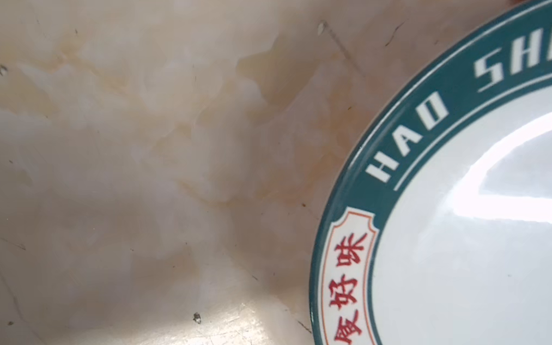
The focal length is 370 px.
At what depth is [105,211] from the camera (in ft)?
0.485

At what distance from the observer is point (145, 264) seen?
15.3cm

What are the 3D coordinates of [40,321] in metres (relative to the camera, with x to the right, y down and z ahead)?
(-0.098, 0.057, 0.134)

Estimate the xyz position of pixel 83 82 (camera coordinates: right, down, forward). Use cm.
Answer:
(-8.1, -3.5, 14.8)

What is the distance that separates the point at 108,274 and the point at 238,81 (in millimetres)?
101

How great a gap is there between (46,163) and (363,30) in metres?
0.164

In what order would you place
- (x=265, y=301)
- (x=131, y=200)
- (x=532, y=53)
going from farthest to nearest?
1. (x=265, y=301)
2. (x=131, y=200)
3. (x=532, y=53)

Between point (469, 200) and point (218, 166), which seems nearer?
point (469, 200)

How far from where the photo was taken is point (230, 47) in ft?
0.575

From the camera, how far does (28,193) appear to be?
136 millimetres

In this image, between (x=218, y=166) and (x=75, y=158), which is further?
(x=218, y=166)

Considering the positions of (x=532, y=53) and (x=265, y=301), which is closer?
(x=532, y=53)

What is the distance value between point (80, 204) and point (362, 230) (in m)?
0.113

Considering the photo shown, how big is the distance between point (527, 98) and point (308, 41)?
9.5 cm

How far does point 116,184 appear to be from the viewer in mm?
150

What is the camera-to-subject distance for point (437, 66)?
12.4 centimetres

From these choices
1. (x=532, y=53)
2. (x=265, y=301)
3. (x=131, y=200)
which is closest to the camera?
(x=532, y=53)

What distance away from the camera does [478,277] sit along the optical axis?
14.9cm

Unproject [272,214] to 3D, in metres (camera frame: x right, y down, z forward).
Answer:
(-0.003, 0.020, 0.179)

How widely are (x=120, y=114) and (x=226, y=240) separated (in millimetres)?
70

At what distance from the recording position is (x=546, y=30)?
0.126 metres

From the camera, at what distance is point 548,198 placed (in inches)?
5.84

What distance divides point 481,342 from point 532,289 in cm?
2.7
